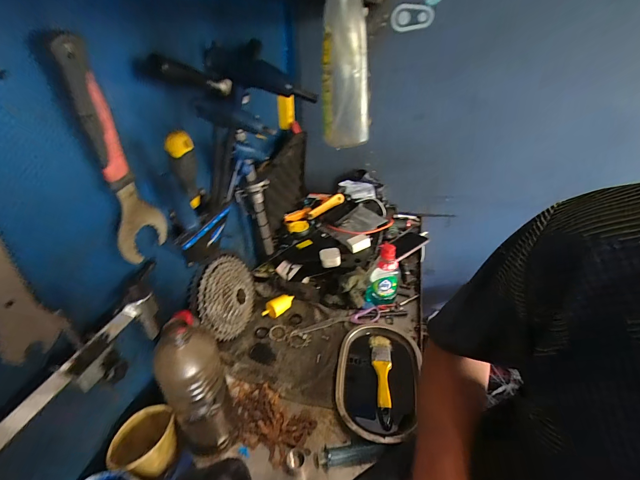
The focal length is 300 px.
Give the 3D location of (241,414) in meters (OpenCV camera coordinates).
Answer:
(-0.136, 0.302, 0.513)

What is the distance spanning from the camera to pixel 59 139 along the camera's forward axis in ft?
0.997

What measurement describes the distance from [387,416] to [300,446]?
0.503 ft

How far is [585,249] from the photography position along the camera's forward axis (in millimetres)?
182

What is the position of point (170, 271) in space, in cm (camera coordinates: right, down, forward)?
(-24.6, 5.3, 49.0)

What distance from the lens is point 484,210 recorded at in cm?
99.6

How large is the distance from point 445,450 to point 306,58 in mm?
884

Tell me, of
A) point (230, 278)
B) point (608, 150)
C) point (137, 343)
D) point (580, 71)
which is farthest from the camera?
point (608, 150)

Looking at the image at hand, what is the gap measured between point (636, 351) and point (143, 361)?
1.699ft

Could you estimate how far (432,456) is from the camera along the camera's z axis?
31.3 cm

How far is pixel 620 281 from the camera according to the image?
168 millimetres

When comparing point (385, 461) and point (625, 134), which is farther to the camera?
point (625, 134)

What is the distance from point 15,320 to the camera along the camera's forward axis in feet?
0.889

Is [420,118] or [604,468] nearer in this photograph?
[604,468]

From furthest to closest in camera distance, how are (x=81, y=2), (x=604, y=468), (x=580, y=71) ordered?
(x=580, y=71)
(x=81, y=2)
(x=604, y=468)

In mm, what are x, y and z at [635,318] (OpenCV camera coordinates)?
(172, 43, 162)

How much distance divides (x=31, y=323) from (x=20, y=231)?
0.354 feet

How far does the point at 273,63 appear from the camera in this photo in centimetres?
82.0

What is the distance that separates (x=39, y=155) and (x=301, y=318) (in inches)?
20.60

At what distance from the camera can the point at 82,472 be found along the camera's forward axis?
0.362 metres

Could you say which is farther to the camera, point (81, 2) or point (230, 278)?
point (230, 278)

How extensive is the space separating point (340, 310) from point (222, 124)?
466mm

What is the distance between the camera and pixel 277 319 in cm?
67.6
